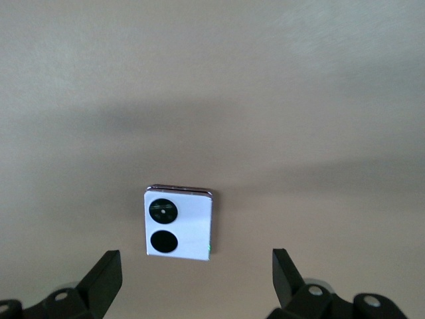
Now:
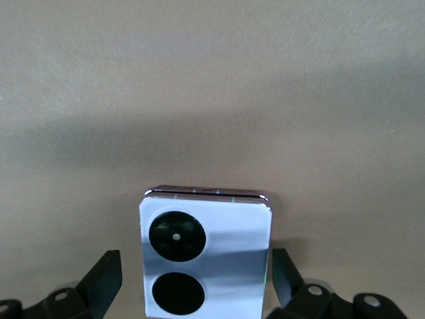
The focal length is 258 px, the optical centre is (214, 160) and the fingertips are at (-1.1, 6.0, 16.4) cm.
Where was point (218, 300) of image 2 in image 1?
[185, 245]
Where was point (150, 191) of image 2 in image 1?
[150, 187]
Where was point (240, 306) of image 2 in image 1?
[196, 249]
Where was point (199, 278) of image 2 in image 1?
[175, 233]
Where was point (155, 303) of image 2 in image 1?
[151, 246]
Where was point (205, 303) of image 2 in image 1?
[178, 246]
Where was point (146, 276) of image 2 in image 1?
[147, 232]
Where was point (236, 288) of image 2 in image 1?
[193, 239]
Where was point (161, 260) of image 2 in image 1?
[155, 223]
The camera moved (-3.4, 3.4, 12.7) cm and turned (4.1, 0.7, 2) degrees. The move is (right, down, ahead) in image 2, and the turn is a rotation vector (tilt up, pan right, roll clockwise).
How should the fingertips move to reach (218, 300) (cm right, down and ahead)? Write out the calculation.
Same point in image 1: (185, 245)
Lens distortion: small
Corrected for the turn = (185, 245) rotated by (-4.1, -0.7, -2) degrees = (184, 267)
Parallax in x = 184 - 218 = -34 px
Pixels from centre = 184 - 214 = -30 px
Depth = (focal length · move right - pixels from centre · move ahead) / parallax = (258 · (-3.4) - (-30) · 12.7) / (-34) = (-877.2 - (-381)) / (-34) = -496.2 / (-34) = 14.6 cm
Right of the camera = (x - centre x) · depth / focal length = (218 - 214) · 14.6 / 258 = 0.2 cm
Down from the camera = (y - centre y) · depth / focal length = (300 - 160) · 14.6 / 258 = 7.9 cm
Offset = (right, down, depth) - fingertips = (0.2, 7.9, 14.6) - (-1.1, 6.0, 16.4) = (1.3, 1.9, -1.8) cm
Would closing now pinch that exact spot? maybe
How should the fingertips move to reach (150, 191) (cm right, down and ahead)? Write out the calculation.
Same point in image 1: (150, 187)
Lens distortion: small
Corrected for the turn = (150, 187) rotated by (-4.1, -0.7, -2) degrees = (147, 208)
Parallax in y = 208 - 191 = 17 px
Pixels from centre = 208 - 160 = 48 px
Depth = (focal length · move down - pixels from centre · move ahead) / parallax = (258 · 3.4 - 48 · 12.7) / 17 = (877.2 - 609.6) / 17 = 267.6 / 17 = 15.7 cm
Right of the camera = (x - centre x) · depth / focal length = (150 - 214) · 15.7 / 258 = -3.9 cm
Down from the camera = (y - centre y) · depth / focal length = (191 - 160) · 15.7 / 258 = 1.9 cm
Offset = (right, down, depth) - fingertips = (-3.9, 1.9, 15.7) - (-1.1, 6.0, 16.4) = (-2.8, -4.1, -0.7) cm
Would closing now pinch that exact spot? no
